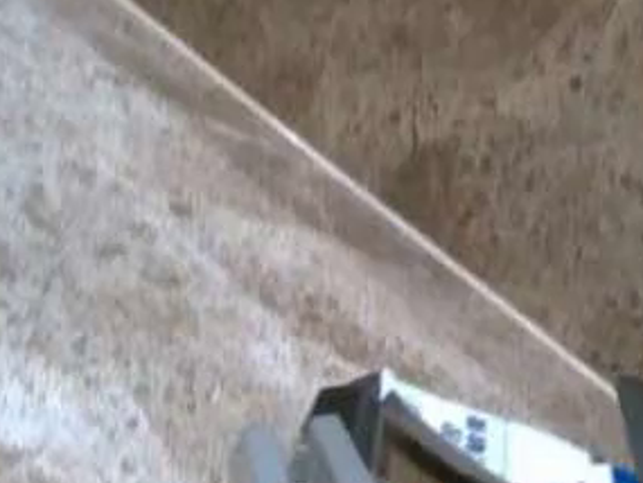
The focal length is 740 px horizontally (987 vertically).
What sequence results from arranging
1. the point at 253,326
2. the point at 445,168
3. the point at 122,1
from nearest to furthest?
the point at 253,326, the point at 445,168, the point at 122,1

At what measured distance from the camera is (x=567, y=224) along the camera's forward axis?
12.12 inches

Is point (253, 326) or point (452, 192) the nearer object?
point (253, 326)

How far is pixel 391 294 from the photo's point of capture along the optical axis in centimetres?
30.9

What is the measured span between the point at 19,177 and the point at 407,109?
16.0 cm

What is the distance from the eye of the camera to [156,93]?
14.41 inches

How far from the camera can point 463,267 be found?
1.114ft

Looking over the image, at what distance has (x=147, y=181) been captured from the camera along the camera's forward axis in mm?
309

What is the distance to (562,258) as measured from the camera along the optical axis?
0.312 metres

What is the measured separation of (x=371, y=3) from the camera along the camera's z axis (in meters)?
0.347

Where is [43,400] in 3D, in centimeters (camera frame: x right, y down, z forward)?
(-7.0, 3.1, 21.3)

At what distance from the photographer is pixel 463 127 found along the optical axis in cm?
32.9

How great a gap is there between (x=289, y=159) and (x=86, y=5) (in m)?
0.132

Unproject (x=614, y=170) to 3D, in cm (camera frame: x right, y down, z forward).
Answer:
(12.3, -2.2, 29.2)

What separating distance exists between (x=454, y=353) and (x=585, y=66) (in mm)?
105

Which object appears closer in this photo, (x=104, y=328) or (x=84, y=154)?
(x=104, y=328)

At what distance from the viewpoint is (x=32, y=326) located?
231 mm

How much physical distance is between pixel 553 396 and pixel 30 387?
188 mm

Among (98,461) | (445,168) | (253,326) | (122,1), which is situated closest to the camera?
(98,461)

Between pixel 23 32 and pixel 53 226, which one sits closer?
pixel 53 226

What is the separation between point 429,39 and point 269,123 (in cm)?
9.6

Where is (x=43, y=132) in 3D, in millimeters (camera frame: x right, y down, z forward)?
(-105, -33, 309)

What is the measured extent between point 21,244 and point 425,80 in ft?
0.563
